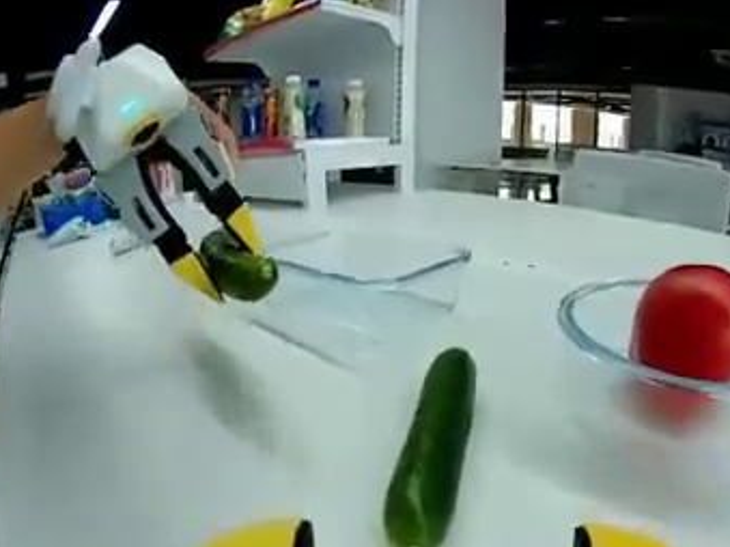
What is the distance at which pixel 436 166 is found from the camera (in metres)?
3.01

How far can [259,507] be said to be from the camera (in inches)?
7.94

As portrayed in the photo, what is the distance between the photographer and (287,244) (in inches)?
19.40

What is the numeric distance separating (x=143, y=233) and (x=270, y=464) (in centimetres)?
18.0

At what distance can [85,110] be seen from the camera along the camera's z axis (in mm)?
222

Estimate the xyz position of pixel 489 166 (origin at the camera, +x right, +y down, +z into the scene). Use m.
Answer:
(0.821, -0.730, 2.926)

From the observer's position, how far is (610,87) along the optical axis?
478.1 centimetres

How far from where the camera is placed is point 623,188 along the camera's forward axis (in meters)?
1.01

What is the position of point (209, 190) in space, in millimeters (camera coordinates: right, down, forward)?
(-115, -61, 318)

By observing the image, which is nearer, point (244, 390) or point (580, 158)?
point (244, 390)

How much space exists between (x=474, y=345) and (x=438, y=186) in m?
2.80

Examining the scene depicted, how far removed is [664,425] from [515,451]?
0.334 ft

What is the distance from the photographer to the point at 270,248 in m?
0.48

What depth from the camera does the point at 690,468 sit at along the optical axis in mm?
185

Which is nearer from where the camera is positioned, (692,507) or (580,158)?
(692,507)

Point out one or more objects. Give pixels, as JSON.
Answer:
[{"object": "round glass bowl", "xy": [677, 412]}]

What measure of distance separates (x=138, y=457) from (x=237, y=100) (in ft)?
4.33
